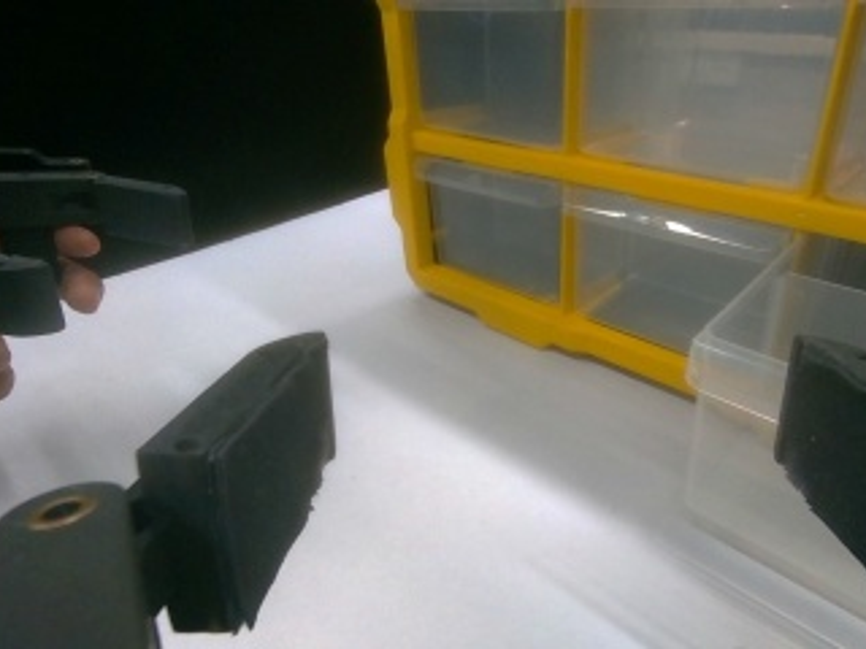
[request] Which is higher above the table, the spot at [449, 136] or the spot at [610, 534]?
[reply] spot at [449, 136]
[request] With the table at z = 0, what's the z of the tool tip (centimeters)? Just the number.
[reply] 13.9
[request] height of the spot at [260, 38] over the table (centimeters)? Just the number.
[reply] 16.1
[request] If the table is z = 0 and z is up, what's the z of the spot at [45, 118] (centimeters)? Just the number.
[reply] 12.1
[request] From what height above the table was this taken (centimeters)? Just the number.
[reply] 20.2
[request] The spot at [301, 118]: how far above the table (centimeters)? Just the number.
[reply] 8.7
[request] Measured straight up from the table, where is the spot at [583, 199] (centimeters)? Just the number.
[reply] 10.0
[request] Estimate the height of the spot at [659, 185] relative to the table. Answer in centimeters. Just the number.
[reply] 11.4
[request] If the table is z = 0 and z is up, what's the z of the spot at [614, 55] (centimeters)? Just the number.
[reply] 16.8
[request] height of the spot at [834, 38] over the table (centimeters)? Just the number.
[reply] 17.9
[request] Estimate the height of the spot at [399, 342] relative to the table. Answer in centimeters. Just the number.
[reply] 0.0
